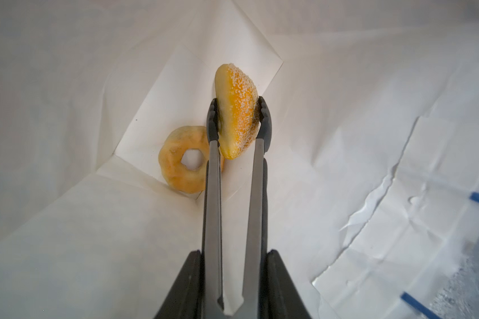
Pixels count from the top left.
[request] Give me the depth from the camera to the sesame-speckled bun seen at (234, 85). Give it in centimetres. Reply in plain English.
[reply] Maybe 14.8 cm.
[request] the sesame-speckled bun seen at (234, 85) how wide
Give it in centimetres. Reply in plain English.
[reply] Looks like 3.2 cm.
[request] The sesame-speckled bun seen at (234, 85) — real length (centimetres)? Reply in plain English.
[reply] Probably 6.9 cm.
